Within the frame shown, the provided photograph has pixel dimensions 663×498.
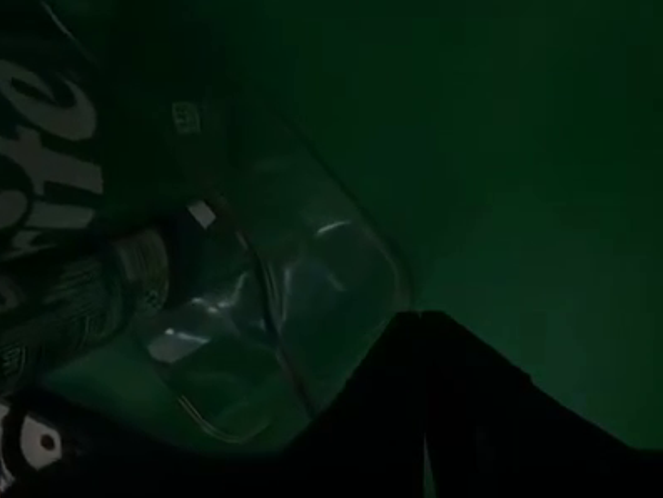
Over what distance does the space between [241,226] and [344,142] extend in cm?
5.6

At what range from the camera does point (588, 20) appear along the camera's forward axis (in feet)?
0.557

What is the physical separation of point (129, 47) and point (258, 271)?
9.9 centimetres

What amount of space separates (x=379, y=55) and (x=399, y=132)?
1.13 inches

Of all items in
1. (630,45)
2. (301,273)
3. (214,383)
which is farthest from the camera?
(214,383)

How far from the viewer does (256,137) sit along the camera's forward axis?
0.717ft

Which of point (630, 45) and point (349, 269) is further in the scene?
point (349, 269)

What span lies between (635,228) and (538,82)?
2.35 inches

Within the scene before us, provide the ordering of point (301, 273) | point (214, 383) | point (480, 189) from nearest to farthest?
point (480, 189) → point (301, 273) → point (214, 383)

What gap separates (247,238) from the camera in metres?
0.228

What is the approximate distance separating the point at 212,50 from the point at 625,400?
0.675ft

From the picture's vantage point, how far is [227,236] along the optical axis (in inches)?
8.93

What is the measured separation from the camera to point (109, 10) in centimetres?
20.0

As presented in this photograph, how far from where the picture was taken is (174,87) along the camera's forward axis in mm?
206

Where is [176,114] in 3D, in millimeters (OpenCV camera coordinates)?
(-58, -50, 205)

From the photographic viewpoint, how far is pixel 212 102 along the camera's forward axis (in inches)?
8.51

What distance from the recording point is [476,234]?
0.201 metres

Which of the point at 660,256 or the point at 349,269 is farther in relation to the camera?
the point at 349,269

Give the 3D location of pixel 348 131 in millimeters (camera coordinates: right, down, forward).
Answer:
(7, -45, 208)

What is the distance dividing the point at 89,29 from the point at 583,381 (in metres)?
0.220

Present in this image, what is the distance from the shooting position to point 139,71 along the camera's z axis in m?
0.199

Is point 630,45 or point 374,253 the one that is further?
point 374,253

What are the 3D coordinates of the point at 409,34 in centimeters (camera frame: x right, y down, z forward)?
(2.8, -7.7, 19.2)
